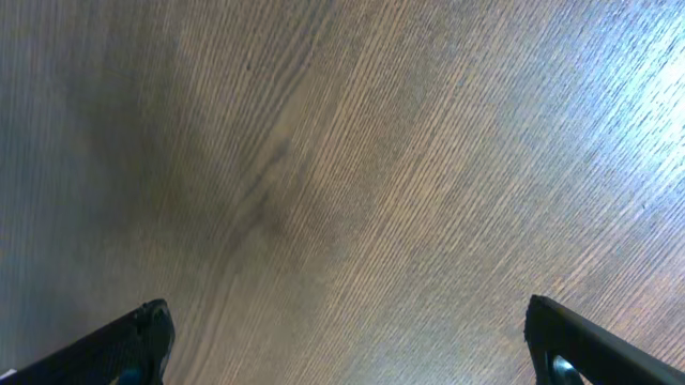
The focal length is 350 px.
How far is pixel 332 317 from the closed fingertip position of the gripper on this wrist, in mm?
154

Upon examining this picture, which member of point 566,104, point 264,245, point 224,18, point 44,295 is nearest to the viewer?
point 566,104

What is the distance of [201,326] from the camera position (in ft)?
0.883

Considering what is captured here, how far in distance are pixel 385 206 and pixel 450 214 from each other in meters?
0.037

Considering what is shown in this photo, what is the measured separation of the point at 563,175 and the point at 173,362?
0.316 m

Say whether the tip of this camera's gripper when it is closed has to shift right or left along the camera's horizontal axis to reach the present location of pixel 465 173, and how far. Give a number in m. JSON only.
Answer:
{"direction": "right", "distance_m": 0.070}

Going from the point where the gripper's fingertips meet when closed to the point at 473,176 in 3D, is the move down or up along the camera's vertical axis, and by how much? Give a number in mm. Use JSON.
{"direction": "up", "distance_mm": 43}

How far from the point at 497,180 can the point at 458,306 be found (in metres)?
0.083

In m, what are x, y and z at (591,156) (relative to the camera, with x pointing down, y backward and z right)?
(-0.018, -0.177, 0.129)

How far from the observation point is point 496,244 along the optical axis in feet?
0.657

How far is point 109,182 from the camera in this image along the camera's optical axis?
25.0cm

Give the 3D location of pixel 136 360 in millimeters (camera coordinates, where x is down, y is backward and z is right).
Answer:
(40, -82, -48)

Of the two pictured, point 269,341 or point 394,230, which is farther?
point 269,341

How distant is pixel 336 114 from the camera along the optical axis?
0.655ft

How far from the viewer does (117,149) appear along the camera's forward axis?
240 millimetres

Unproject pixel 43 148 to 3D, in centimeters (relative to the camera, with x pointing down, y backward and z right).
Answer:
(-3.2, -25.5, -21.9)

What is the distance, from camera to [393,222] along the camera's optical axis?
0.690 ft

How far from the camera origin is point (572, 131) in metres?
0.176

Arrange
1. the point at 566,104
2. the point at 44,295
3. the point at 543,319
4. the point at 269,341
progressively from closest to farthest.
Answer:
1. the point at 543,319
2. the point at 566,104
3. the point at 269,341
4. the point at 44,295

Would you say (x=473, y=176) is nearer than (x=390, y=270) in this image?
Yes

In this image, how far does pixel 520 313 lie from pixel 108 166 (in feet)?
0.958

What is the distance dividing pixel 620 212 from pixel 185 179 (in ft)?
0.848

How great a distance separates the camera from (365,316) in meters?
0.233

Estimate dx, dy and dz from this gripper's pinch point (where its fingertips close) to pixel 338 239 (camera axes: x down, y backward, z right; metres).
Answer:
(-0.004, -0.127, 0.000)

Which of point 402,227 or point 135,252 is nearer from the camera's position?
point 402,227

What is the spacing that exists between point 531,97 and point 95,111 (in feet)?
0.890

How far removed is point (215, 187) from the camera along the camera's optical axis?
231mm
